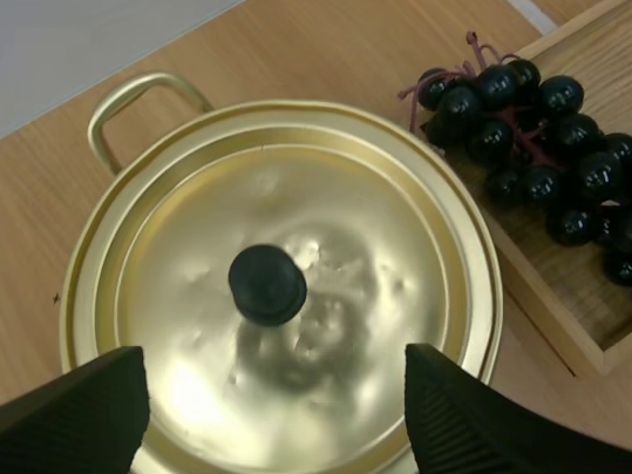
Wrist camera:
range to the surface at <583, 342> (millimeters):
209
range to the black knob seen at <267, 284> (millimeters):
150
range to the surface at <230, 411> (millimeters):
166
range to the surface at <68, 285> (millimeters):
180
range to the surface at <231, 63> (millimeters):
298
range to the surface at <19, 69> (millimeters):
308
